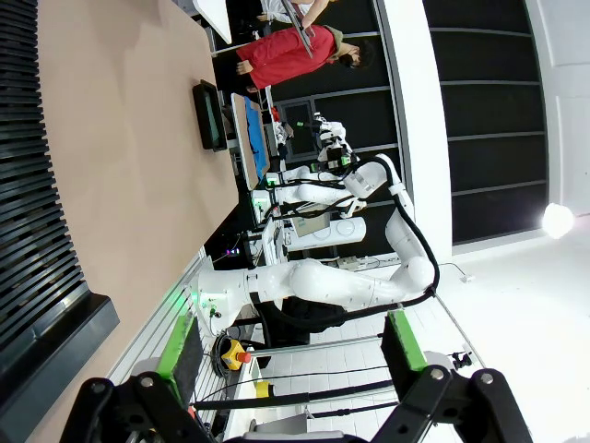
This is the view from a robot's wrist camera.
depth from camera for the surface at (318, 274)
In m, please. 0.94 meters.
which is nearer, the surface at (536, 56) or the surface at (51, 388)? The surface at (51, 388).
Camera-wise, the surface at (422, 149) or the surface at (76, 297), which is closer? The surface at (76, 297).
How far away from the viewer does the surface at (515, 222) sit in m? 5.13 meters.
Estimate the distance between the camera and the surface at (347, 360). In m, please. 3.62 meters.
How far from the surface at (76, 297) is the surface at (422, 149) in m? 5.04 meters.
